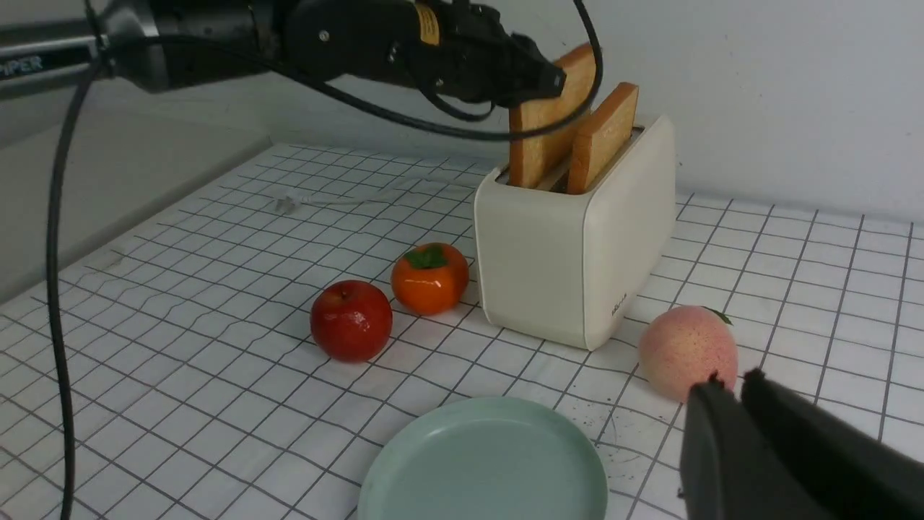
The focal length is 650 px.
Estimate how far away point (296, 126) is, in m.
1.231
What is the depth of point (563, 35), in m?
0.845
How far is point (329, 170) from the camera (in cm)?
110.0
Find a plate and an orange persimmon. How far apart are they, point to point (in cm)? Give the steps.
Plate: pixel (492, 461), depth: about 52.8 cm
Orange persimmon: pixel (431, 268), depth: about 68.6 cm
Gap across the image: about 16.7 cm
Depth gap = 68.6 - 52.8 = 15.8 cm
Total distance = sqrt(gap across the image^2 + depth gap^2) = sqrt(16.7^2 + 15.8^2) = 23.0 cm
